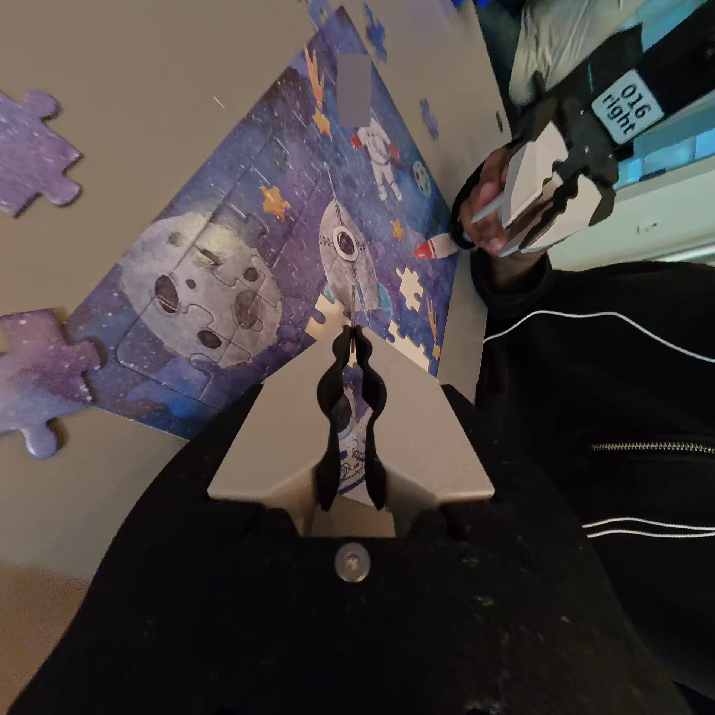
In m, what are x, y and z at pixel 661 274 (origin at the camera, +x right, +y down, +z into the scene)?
(0.333, -0.091, 0.328)

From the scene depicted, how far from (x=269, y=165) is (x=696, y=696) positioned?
1.498 ft

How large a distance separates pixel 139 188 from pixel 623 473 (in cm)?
40.0

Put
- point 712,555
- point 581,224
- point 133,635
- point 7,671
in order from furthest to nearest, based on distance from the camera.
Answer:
1. point 712,555
2. point 581,224
3. point 7,671
4. point 133,635

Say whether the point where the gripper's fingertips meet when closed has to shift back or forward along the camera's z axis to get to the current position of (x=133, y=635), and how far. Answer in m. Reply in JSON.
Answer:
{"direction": "back", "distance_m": 0.110}

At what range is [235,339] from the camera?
13.0cm

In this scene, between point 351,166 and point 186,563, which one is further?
point 351,166

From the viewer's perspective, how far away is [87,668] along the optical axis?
0.040m

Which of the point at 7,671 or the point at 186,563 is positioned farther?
the point at 7,671

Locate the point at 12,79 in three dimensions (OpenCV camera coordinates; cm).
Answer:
(-10.1, -8.1, 8.8)

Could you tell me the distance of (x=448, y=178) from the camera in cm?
32.9

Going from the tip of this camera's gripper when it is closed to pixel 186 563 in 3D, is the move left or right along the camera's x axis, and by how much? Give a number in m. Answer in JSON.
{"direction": "left", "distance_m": 0.030}

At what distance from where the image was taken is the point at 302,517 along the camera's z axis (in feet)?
0.250

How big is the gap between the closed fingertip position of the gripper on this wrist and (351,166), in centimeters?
12.5

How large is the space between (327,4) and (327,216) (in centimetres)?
15.3

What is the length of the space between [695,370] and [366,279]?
316 mm

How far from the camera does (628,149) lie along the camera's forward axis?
337.8 cm

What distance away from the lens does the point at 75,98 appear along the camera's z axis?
0.322 ft

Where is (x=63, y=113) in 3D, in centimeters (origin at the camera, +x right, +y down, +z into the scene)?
(-9.4, -7.8, 9.6)

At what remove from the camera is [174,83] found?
12.2cm

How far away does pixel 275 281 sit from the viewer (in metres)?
0.148

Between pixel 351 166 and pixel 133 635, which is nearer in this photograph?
pixel 133 635

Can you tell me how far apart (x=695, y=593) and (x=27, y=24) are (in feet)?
1.558

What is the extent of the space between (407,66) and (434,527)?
37.8 centimetres

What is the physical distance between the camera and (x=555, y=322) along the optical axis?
34.9 cm

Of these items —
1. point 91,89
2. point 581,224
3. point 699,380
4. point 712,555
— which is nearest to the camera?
point 91,89

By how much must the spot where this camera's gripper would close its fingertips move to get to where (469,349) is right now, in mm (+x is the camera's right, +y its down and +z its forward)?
(122, 5, 173)
